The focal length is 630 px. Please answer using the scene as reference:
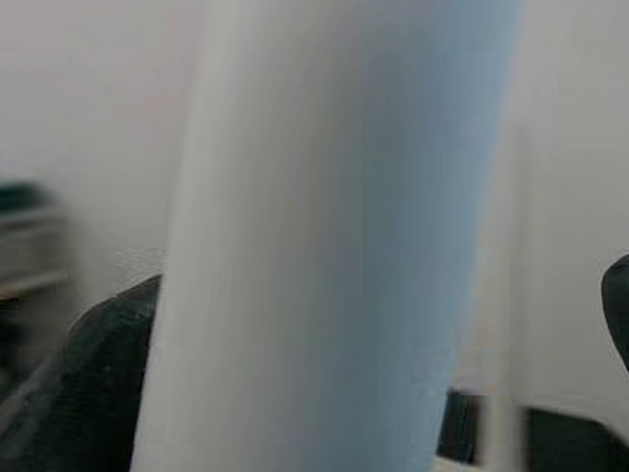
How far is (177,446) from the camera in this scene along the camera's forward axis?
0.07 metres

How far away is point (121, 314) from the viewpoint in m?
0.07

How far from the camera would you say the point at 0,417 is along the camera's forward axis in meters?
0.07

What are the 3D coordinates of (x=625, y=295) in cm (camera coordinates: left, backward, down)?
(-4.5, -8.8, 0.9)

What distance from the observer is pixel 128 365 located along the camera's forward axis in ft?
0.22

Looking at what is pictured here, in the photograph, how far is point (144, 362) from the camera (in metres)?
0.07

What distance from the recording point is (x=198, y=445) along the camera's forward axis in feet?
0.21

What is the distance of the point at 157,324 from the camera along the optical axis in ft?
0.23

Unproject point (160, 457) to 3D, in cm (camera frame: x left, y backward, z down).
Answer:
(1.6, -6.6, 2.3)

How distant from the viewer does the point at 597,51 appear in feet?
2.51

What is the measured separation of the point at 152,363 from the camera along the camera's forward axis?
2.74 inches
